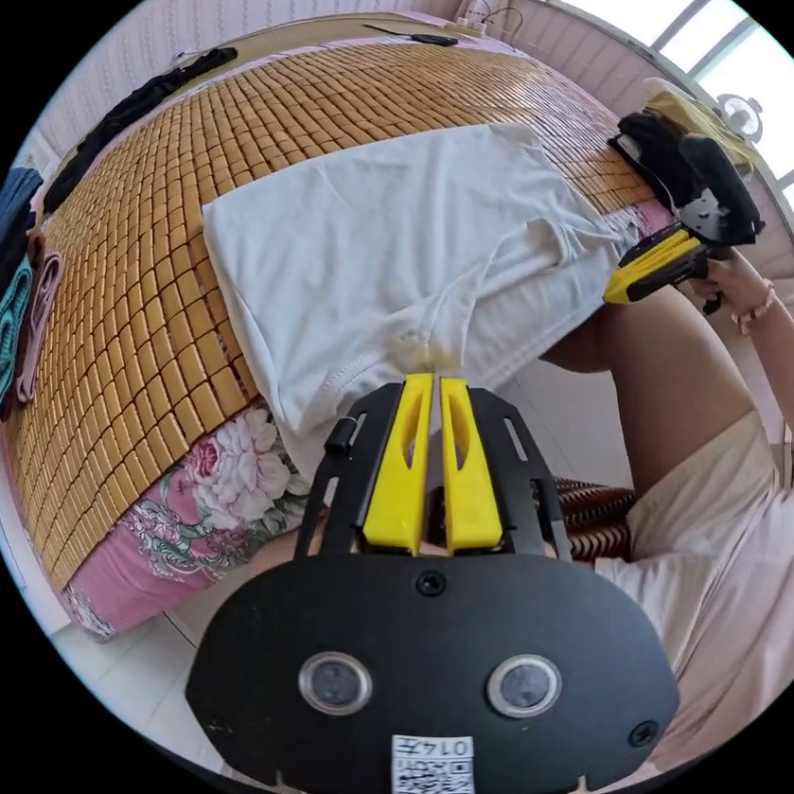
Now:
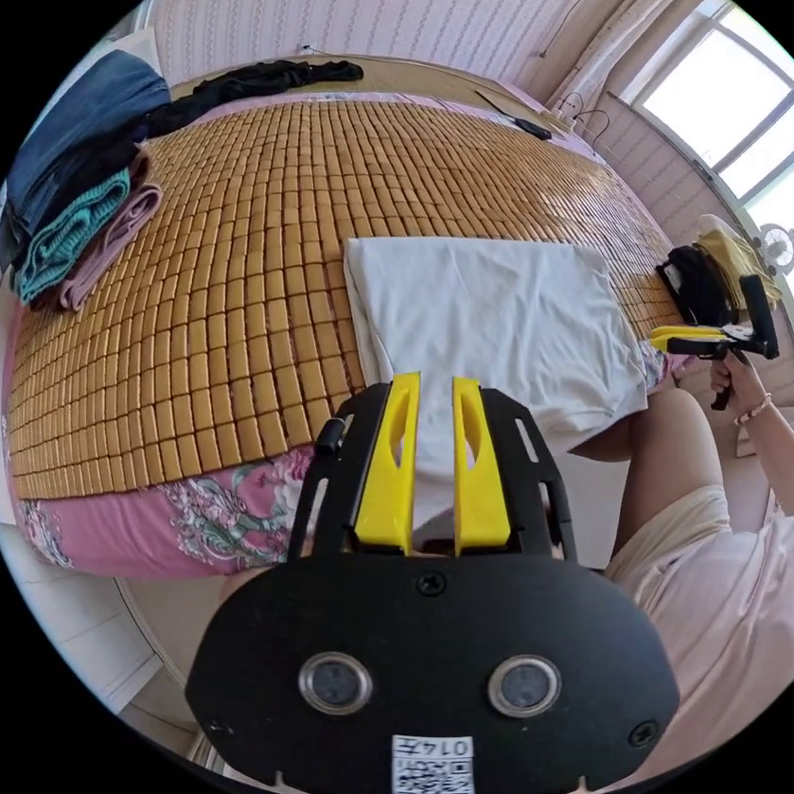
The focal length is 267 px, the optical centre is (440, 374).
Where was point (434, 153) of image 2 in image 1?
[309, 89]
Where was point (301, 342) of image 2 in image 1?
[177, 331]
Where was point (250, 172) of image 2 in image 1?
[126, 193]
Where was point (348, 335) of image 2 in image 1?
[219, 305]
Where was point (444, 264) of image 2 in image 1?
[312, 187]
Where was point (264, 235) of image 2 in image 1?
[138, 243]
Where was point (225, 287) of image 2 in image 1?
[114, 310]
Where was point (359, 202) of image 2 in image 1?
[223, 166]
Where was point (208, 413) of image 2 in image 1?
[126, 436]
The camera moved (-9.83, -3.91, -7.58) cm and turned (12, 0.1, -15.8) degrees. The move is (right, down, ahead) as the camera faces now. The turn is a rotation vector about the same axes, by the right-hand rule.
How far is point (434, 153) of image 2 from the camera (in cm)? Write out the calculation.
Same point in image 1: (309, 89)
Lens distortion: too large to triangulate
Depth by eye: about 50.8 cm
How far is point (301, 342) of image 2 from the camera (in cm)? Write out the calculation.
Same point in image 1: (177, 331)
Lens distortion: too large to triangulate
Depth by eye: about 28.3 cm
